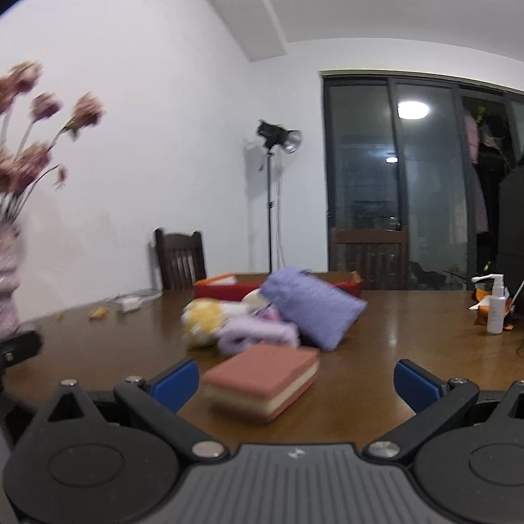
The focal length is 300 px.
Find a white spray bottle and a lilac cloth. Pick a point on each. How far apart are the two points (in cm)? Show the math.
White spray bottle: at (497, 301), depth ~ 40.0 cm
Lilac cloth: at (324, 312), depth ~ 40.6 cm
Difference across the image ~ 28.0 cm
Depth difference = 40.6 - 40.0 = 0.6 cm
Distance = sqrt(difference across the image**2 + depth difference**2) = sqrt(28.0**2 + 0.6**2) = 28.0 cm
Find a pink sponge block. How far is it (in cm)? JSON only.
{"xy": [255, 384], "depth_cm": 22.8}
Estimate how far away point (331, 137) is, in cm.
212.2
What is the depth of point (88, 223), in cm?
75.0
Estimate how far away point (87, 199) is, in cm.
73.4
